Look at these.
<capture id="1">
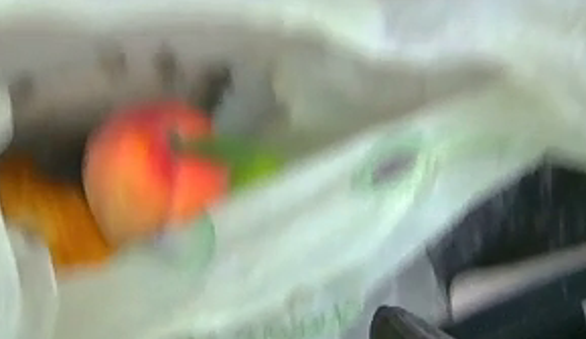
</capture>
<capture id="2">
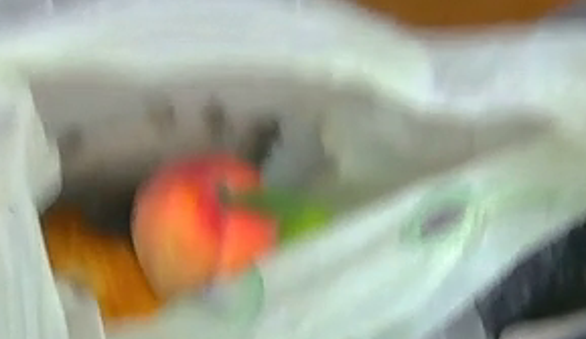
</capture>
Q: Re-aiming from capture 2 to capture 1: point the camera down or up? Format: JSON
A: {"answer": "down"}
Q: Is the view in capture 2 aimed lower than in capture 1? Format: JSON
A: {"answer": "no"}
